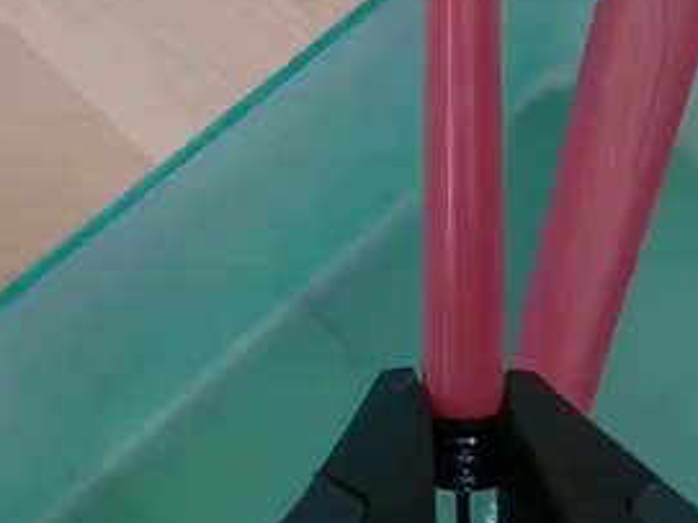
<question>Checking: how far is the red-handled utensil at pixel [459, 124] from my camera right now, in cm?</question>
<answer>9.6</answer>
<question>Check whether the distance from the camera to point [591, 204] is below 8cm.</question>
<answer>No.</answer>
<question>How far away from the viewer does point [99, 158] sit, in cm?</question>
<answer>17.2</answer>
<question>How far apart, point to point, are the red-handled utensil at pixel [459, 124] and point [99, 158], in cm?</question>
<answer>9.9</answer>
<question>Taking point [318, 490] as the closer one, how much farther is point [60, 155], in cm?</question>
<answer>10.0</answer>
